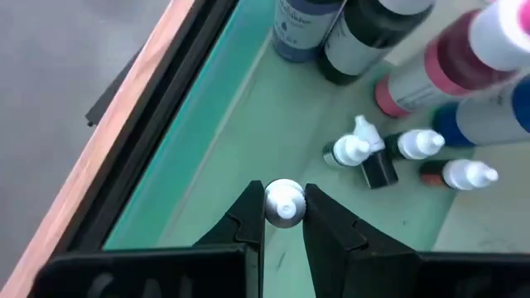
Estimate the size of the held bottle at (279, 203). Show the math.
Real span ≈ 1.3 cm
Endpoints: (265, 203), (305, 203)
Apparent span = 305 - 265 = 40 px
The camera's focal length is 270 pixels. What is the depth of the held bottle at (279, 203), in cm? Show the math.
Depth = focal length · real span / apparent span = 270 · 1.3 / 40 = 8.8 cm
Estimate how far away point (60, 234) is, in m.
0.164
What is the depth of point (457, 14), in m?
0.204
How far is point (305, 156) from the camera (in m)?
0.188
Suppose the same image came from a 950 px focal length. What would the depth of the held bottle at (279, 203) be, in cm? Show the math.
Depth = focal length · real span / apparent span = 950 · 1.3 / 40 = 30.9 cm
